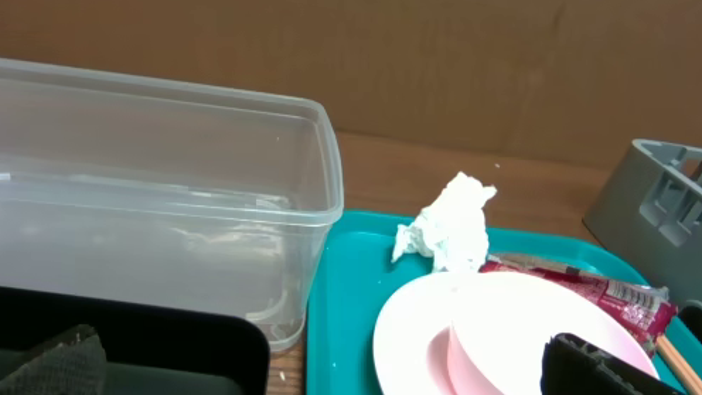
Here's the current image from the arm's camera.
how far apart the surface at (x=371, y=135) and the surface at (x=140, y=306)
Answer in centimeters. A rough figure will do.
I'd say 44 centimeters.
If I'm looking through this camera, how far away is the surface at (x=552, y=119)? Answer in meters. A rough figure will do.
Depth: 0.64 meters.
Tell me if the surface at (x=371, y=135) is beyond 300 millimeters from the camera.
Yep
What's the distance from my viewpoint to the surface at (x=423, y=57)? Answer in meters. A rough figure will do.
Roughly 0.59 meters from the viewpoint.
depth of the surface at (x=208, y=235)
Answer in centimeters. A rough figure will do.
Close to 25 centimeters.
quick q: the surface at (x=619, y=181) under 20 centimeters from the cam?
Nope
